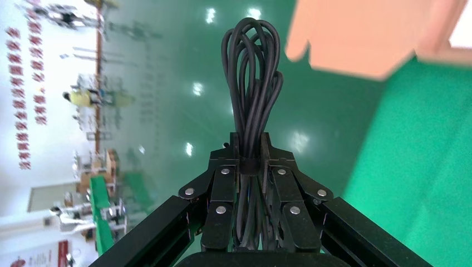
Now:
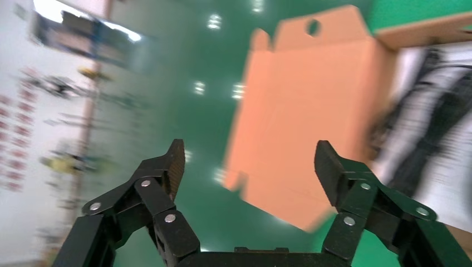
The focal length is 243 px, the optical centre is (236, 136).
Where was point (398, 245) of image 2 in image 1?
on the gripper
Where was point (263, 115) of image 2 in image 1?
out of view
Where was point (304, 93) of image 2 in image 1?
out of view
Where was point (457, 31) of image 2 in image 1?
out of view
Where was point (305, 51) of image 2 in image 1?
out of view
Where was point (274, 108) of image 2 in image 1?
out of view
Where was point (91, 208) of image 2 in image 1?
on the gripper
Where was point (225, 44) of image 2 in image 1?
out of view
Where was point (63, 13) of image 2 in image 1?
out of view
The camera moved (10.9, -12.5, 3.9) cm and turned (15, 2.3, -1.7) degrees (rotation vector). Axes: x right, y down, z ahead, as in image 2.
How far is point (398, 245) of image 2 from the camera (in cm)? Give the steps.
Match in image 1: it moves with the camera, so can't triangulate
Estimated depth ~ 10.3 cm
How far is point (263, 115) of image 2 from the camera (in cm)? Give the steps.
Match in image 1: out of view, so can't triangulate
Estimated depth ~ 46.5 cm
